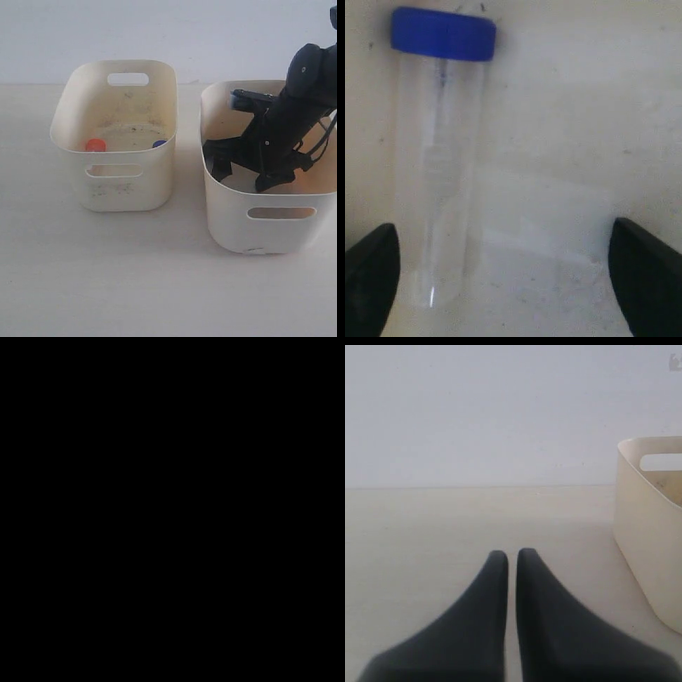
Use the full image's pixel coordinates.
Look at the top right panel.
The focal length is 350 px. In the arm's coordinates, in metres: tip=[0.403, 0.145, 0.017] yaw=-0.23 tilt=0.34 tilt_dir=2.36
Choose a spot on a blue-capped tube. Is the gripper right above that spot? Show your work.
Blue-capped tube: pixel (434, 182)
Where the gripper would land: (520, 221)
Error right in the image ~ -0.035 m
Error up in the image ~ 0.015 m
Image right, in the arm's axes = (cos(yaw), sin(yaw)) = (cos(-0.23), sin(-0.23)) = (0.974, -0.228)
Image up, in the arm's axes = (-sin(yaw), cos(yaw)) = (0.228, 0.974)
Move = error right * image right + error up * image up = -0.035 * (0.974, -0.228) + 0.015 * (0.228, 0.974) = (-0.031, 0.023) m
Goal = tip + move = (0.403, 0.145) + (-0.031, 0.023) = (0.372, 0.168) m
Distance to move = sqrt((-0.031)**2 + 0.023**2) = 0.039 m
Lined up (within 0.02 m)? 0.039 >= 0.02, so no
